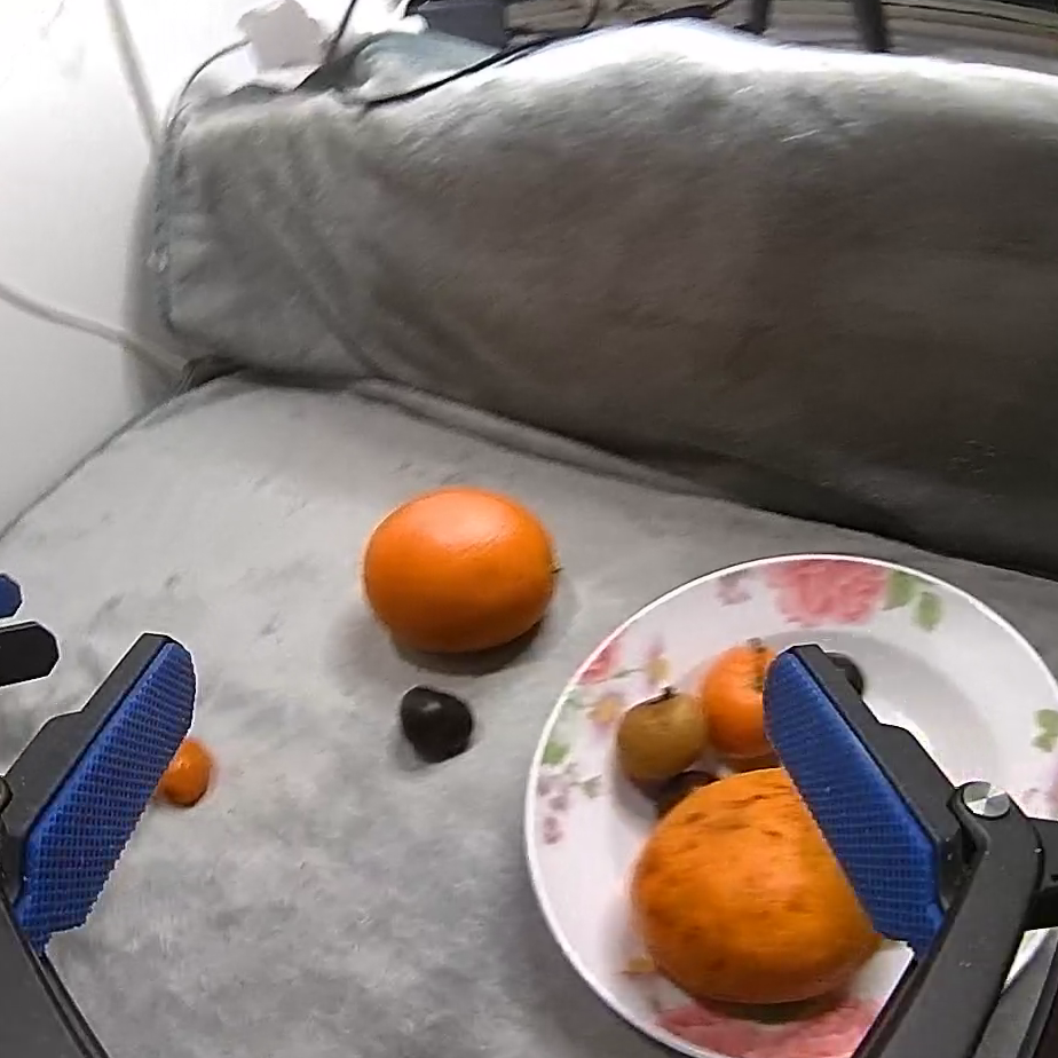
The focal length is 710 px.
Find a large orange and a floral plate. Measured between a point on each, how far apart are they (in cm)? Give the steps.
Large orange: at (459, 569), depth ≈ 25.2 cm
Floral plate: at (949, 672), depth ≈ 19.6 cm
Offset across the image ≈ 17.5 cm
Depth offset = 25.2 - 19.6 = 5.6 cm
Straight-line distance = √(offset across the image² + depth offset²) = √(17.5² + 5.6²) = 18.4 cm
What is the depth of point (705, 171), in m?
0.238
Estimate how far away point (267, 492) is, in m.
0.400
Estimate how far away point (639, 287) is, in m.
0.282
